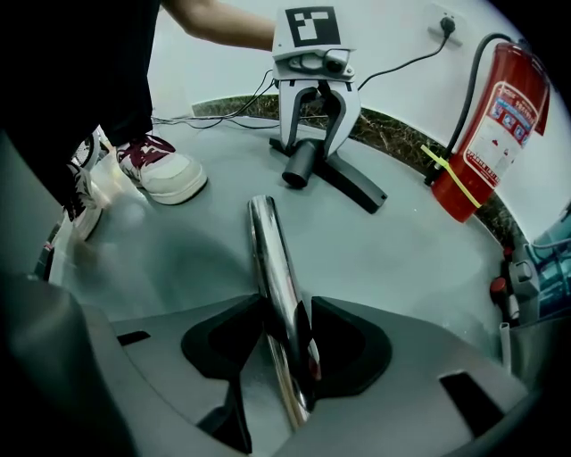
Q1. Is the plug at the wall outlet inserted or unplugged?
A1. The plug is inserted in the outlet.

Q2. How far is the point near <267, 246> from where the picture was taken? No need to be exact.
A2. It's roughly 110 millimetres from the lens.

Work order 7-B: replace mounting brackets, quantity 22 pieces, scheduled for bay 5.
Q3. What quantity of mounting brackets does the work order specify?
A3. The work order specifies 22 pieces.

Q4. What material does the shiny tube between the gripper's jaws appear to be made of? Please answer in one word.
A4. Metal

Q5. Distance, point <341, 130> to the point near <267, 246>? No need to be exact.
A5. Best guess: 178 millimetres.

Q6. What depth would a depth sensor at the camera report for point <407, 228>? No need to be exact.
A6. Roughly 172 millimetres from the viewpoint.

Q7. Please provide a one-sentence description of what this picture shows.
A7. A gripper in the foreground holds a shiny cylindrical tube above a pale floor, while a person in sneakers holds a second gripper bearing a black-and-white marker, with a red fire extinguisher standing by the wall.

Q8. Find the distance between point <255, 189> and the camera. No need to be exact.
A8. Close to 209 millimetres.

